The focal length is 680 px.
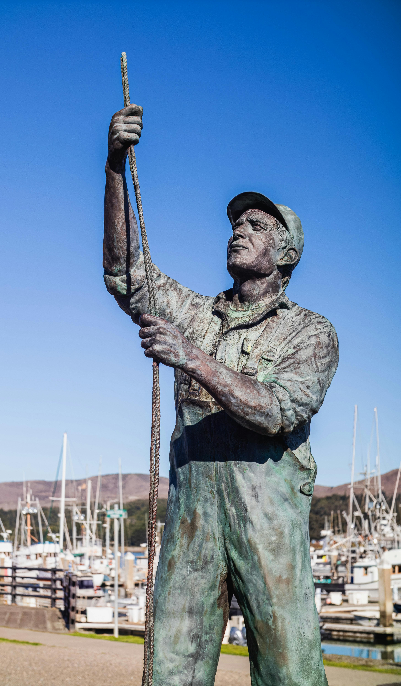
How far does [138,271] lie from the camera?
3.16m

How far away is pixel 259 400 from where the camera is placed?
8.24ft

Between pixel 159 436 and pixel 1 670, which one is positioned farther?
pixel 1 670

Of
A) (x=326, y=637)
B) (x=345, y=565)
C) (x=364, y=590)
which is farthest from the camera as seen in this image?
(x=345, y=565)

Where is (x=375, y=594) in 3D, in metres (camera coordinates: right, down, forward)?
(9.06, 13.04, 35.28)

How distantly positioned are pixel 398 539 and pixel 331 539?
1484 cm

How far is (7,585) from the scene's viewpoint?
55.4ft

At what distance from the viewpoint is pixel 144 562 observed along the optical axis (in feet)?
212

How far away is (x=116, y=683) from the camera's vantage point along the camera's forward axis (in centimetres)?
947

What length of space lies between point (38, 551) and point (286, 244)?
1669 inches

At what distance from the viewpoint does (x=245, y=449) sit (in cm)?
283

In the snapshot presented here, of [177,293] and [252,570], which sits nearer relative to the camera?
[252,570]

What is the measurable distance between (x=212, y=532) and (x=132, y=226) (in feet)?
4.56

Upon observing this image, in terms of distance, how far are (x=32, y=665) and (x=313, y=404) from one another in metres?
9.70

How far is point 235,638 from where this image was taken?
18.0m

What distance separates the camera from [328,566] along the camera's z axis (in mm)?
49000

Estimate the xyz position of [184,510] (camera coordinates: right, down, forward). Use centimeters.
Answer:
(-7, 72, 292)

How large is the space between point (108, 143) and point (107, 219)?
1.08ft

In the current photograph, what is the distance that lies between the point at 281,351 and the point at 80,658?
10.4 meters

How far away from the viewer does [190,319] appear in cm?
332

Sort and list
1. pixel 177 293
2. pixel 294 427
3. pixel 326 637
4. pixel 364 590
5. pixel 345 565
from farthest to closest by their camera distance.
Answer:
pixel 345 565 → pixel 364 590 → pixel 326 637 → pixel 177 293 → pixel 294 427

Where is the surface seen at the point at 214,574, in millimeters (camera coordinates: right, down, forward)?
(58, 971, 2850)
